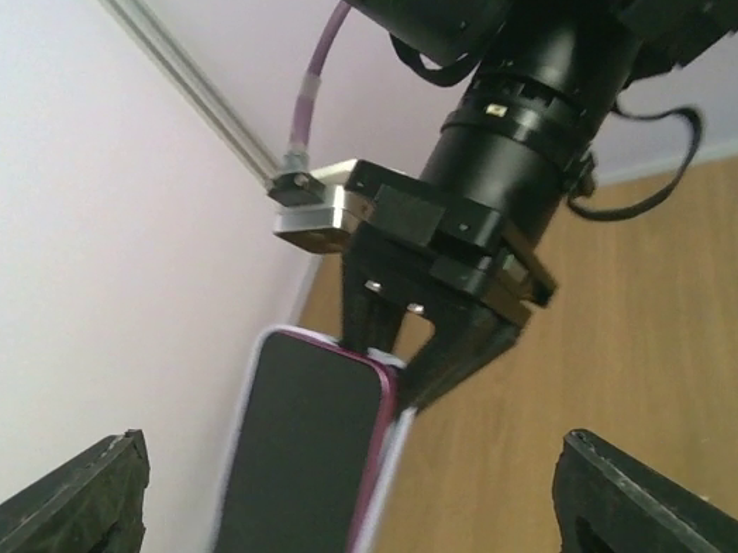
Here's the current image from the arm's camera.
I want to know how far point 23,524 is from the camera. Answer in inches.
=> 2.4
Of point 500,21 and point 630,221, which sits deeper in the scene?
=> point 630,221
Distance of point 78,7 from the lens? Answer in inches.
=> 22.9
